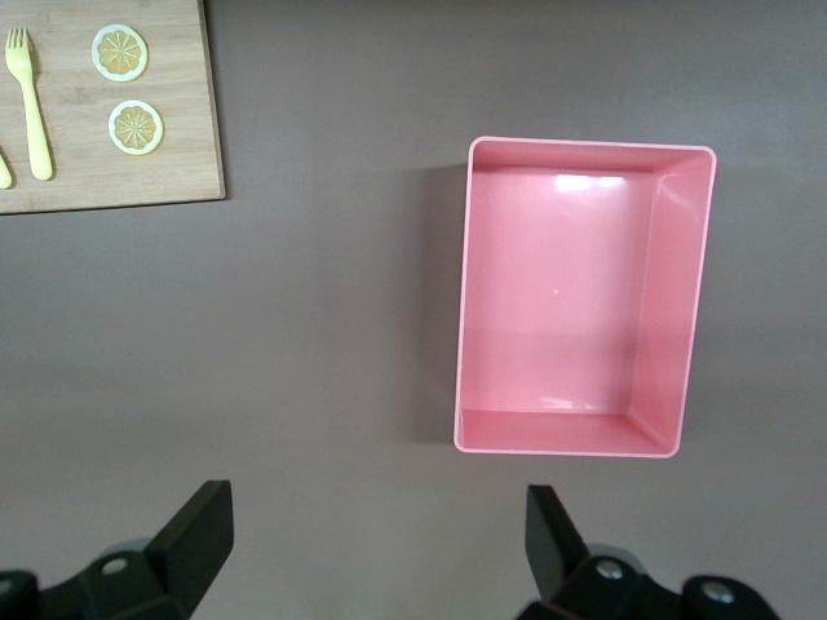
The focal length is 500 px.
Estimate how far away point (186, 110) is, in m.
0.55
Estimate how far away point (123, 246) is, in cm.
58.8
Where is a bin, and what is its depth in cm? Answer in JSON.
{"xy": [684, 310], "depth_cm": 52.3}
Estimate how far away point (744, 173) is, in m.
0.58
